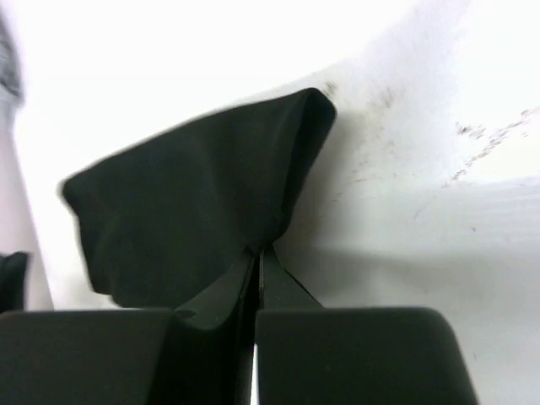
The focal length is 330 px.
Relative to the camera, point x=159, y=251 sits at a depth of 25.9 centimetres.
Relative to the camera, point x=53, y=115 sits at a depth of 45.2 centimetres.
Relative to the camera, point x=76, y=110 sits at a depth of 39.6 centimetres.
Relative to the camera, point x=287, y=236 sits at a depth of 20.5 centimetres.
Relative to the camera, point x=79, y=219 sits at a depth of 33.8 centimetres.
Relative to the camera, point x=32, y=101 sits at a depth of 50.6 centimetres.
